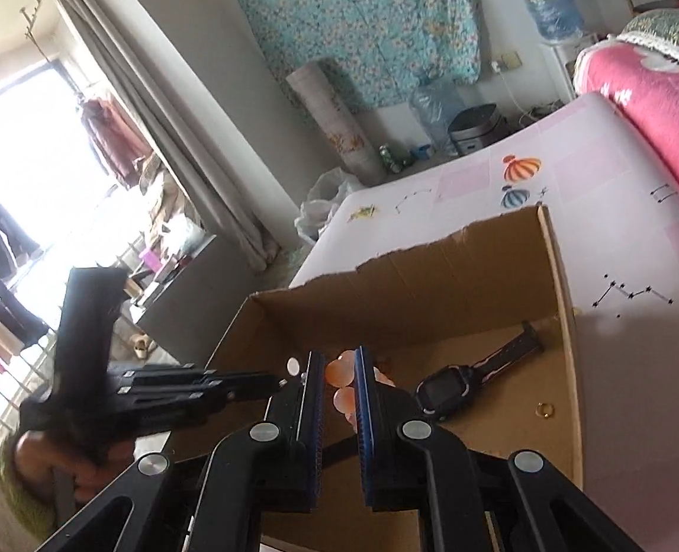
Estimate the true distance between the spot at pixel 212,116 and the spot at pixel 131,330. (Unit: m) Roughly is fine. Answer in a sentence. The distance of the spot at pixel 212,116 from the spot at pixel 131,330 is about 1.60 m.
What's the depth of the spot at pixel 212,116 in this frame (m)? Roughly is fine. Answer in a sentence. The spot at pixel 212,116 sits 1.58 m from the camera.
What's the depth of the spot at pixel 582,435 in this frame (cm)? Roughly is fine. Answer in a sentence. Looking through the camera, the spot at pixel 582,435 is about 10 cm away.
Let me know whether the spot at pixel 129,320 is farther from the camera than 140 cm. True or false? True
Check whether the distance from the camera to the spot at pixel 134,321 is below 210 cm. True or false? True
